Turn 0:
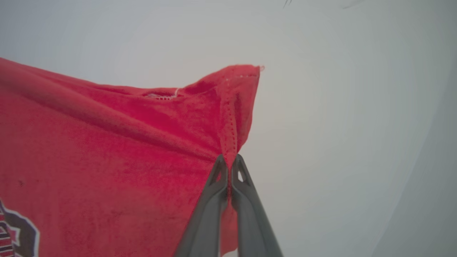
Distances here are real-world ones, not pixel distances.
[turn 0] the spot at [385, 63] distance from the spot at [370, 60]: 3 cm
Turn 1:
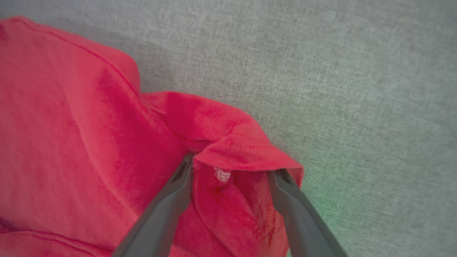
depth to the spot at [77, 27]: 11 cm
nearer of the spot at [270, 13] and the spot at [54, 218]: the spot at [270, 13]
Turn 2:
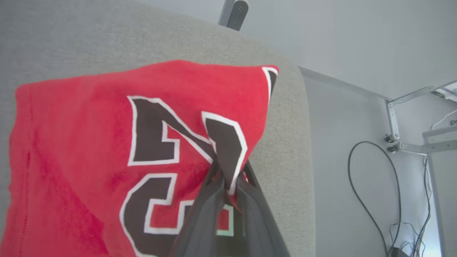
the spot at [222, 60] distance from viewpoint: 28 cm
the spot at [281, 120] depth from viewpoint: 29 cm
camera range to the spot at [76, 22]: 22 cm
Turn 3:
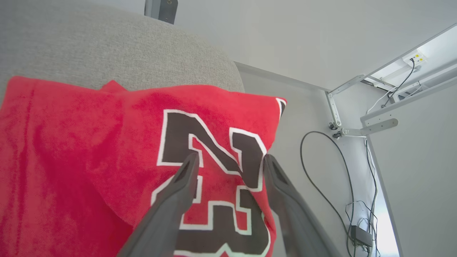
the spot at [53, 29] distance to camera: 20 cm
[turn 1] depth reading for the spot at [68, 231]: 12 cm
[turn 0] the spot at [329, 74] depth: 33 cm
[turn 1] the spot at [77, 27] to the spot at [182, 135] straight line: 10 cm
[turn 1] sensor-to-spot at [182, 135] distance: 10 cm
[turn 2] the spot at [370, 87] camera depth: 90 cm
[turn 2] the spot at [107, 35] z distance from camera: 23 cm
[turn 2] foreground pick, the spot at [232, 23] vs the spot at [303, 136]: the spot at [303, 136]
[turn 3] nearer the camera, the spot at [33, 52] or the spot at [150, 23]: the spot at [33, 52]
